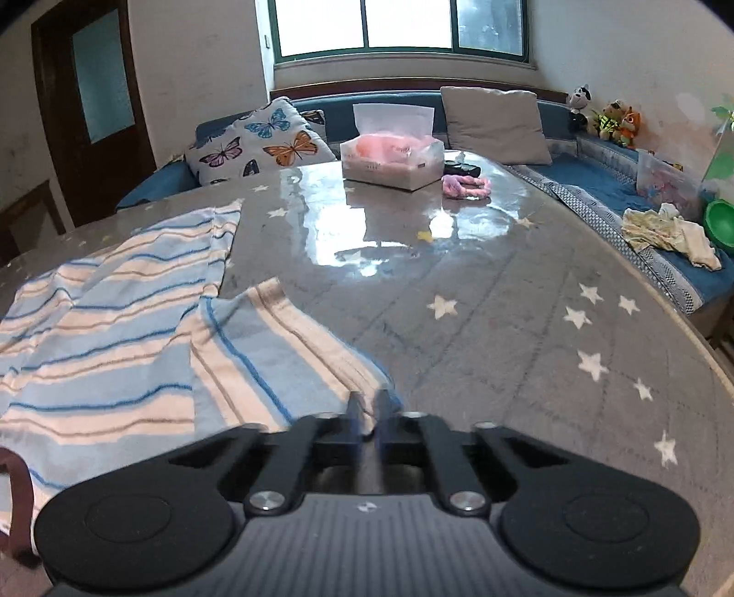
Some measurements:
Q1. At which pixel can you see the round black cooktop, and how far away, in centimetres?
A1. I can't spot any round black cooktop.

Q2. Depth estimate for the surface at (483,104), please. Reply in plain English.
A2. Looks like 151.8 centimeters.

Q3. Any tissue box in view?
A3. Yes.

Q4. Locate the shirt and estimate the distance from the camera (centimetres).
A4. (101,331), 24.1 centimeters

